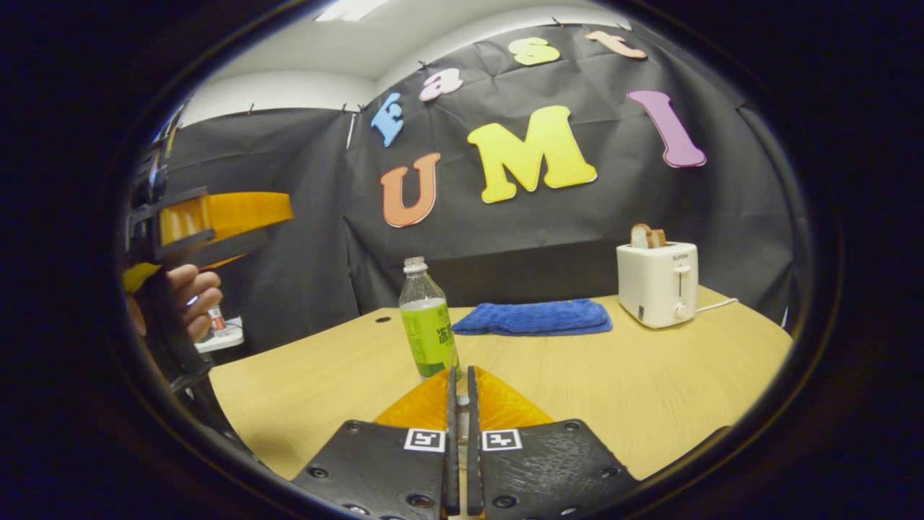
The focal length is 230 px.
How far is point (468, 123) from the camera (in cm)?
68.4
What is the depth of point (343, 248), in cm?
100.4
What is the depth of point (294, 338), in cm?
78.3
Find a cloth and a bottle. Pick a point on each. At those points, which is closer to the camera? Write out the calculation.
Cloth: pixel (575, 316), depth ~ 43.4 cm
Bottle: pixel (421, 302), depth ~ 26.1 cm
Depths: 26.1 < 43.4
Closer to the camera: bottle
